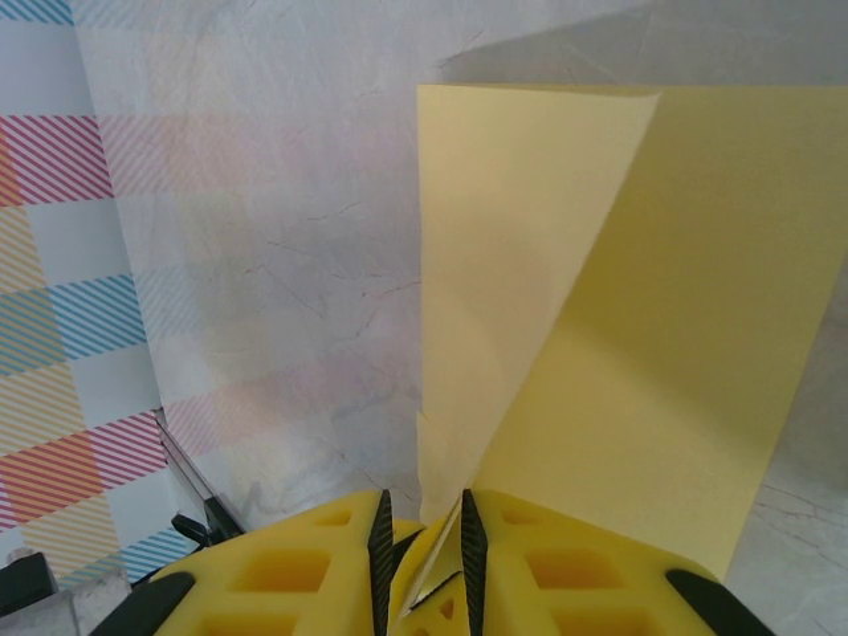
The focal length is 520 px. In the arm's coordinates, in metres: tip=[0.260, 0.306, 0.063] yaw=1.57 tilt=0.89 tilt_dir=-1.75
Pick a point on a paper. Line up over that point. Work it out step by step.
Paper: pixel (643, 423)
Going straight down, the gripper lands at: (594, 420)
Offset right in the picture ~ 0.011 m
Offset up in the picture ~ 0.003 m
Picture right, in the arm's axes = (cos(yaw), sin(yaw)) = (cos(1.57), sin(1.57)) = (0.001, 1.000)
Picture up, in the arm's axes = (-sin(yaw), cos(yaw)) = (-1.000, 0.001)
Move = offset right * picture right + offset up * picture up = 0.011 * (0.001, 1.000) + 0.003 * (-1.000, 0.001) = (-0.003, 0.011) m
New position = tip + move = (0.260, 0.306) + (-0.003, 0.011) = (0.257, 0.317) m
Length of the move = sqrt((-0.003)**2 + 0.011**2) = 0.011 m
Lined up to begin with (within 0.02 m)? 0.011 < 0.02, so yes
